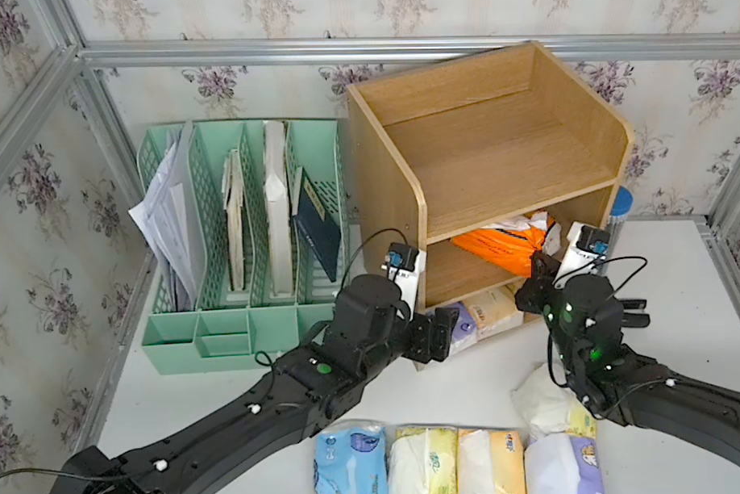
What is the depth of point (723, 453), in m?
0.536
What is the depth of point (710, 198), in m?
1.247
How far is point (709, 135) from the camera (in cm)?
112.2
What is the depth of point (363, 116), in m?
0.802
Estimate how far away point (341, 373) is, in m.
0.623
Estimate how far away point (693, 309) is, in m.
1.087
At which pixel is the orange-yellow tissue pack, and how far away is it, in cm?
(489, 465), 84.1 cm
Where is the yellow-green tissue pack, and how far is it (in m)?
(420, 459), 0.847 m
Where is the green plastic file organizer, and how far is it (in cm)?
(234, 217), 97.2 cm
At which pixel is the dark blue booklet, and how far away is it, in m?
(317, 232), 1.041 m
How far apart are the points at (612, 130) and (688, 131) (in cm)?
40.1
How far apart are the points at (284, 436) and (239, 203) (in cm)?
51.4
